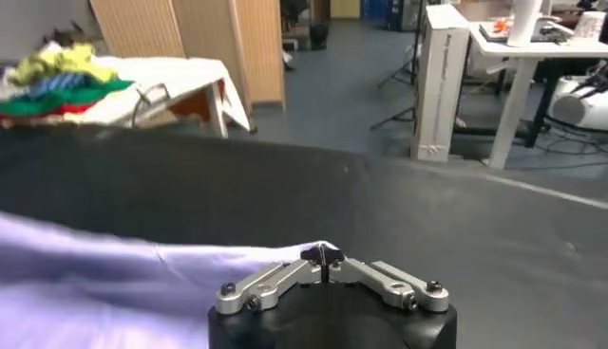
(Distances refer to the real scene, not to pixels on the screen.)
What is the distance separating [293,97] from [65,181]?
272.4 centimetres

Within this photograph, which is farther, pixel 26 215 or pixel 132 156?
pixel 132 156

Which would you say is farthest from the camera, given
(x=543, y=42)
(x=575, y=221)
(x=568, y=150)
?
(x=568, y=150)

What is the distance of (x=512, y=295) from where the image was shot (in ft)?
0.98

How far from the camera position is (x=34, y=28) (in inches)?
118.64

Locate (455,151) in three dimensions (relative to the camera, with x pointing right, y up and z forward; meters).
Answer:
(1.008, 0.187, 2.091)

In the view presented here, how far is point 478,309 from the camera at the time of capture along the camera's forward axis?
290mm

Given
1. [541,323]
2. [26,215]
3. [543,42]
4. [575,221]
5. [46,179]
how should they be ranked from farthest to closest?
[543,42] → [46,179] → [26,215] → [575,221] → [541,323]

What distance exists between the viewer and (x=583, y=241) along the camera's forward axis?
1.131 ft

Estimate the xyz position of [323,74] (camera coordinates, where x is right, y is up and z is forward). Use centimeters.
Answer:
(21.1, 123.7, 368.5)

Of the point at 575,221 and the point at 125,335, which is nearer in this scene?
the point at 125,335

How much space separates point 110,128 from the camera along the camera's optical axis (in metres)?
0.70

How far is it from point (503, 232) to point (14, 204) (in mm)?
698

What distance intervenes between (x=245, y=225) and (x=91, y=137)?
0.49 metres

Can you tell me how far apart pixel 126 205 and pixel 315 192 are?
0.925 ft

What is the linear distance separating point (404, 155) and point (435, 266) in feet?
5.96

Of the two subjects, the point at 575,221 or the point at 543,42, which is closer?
the point at 575,221

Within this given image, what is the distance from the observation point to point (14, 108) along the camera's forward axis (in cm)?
76.3

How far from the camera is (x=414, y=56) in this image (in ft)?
9.79

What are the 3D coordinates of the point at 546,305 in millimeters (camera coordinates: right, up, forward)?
(224, -118, 288)

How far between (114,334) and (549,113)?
2787 mm

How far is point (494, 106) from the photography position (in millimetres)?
2599

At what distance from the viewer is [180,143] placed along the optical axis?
0.61 m
